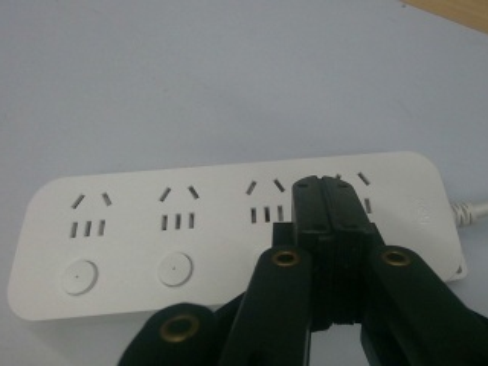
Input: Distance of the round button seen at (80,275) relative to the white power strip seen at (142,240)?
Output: 3 cm
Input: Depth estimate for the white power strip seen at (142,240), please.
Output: 15 cm
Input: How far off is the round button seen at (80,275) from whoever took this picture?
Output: 14 cm
